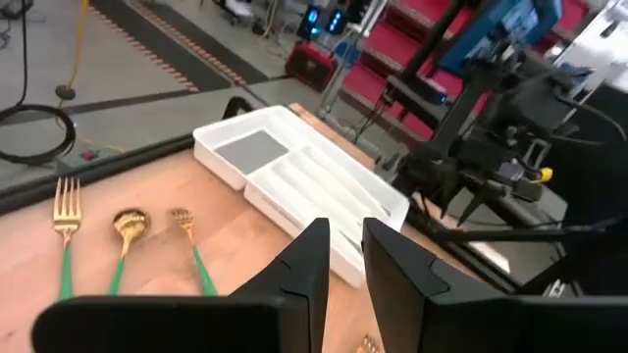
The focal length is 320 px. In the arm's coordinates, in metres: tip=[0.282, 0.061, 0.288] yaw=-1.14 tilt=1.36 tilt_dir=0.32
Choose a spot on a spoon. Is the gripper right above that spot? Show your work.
Spoon: at (128, 225)
Spot straight below the gripper: below the image
Error right in the image ≈ -0.131 m
Error up in the image ≈ 0.220 m
Image right, in the arm's axes = (cos(yaw), sin(yaw)) = (cos(-1.14), sin(-1.14)) = (0.418, -0.909)
Image up, in the arm's axes = (-sin(yaw), cos(yaw)) = (0.909, 0.418)
Move = error right * image right + error up * image up = -0.131 * (0.418, -0.909) + 0.220 * (0.909, 0.418) = (0.145, 0.211) m
New position = tip + move = (0.282, 0.061) + (0.145, 0.211) = (0.427, 0.272) m
Length of the move = sqrt(0.145^2 + 0.211^2) = 0.256 m
Lined up (within 0.02 m)? 0.256 >= 0.02, so no
